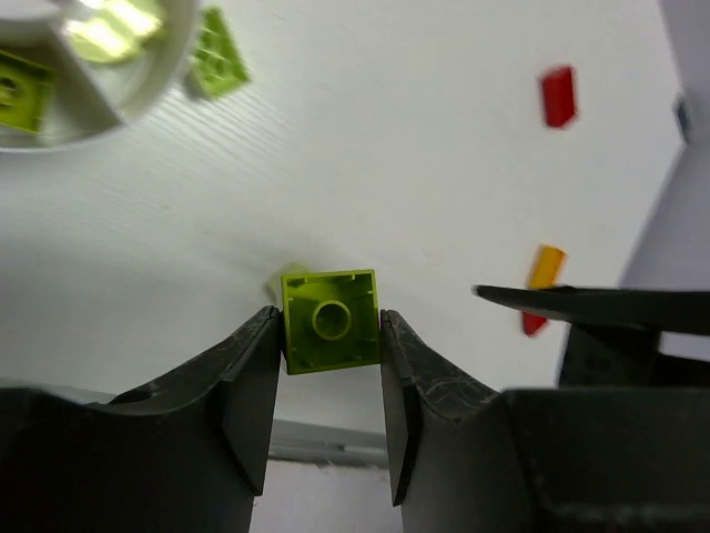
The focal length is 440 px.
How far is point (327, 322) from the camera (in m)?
0.141
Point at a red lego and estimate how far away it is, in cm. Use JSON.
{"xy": [558, 82], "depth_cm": 49.2}
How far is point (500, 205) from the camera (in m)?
0.524
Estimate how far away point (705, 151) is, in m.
0.850
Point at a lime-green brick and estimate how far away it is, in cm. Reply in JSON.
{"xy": [331, 321], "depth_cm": 14.1}
